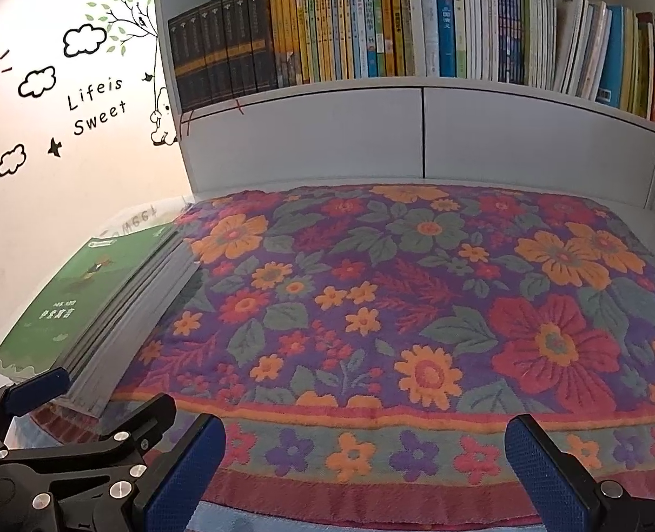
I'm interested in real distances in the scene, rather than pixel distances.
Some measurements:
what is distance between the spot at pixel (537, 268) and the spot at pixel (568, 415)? 17.6 cm
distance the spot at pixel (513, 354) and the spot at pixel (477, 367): 3.2 cm
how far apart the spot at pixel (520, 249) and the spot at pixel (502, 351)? 16.3 cm
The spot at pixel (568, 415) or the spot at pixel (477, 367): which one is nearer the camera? the spot at pixel (568, 415)
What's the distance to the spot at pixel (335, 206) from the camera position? 46.7 cm
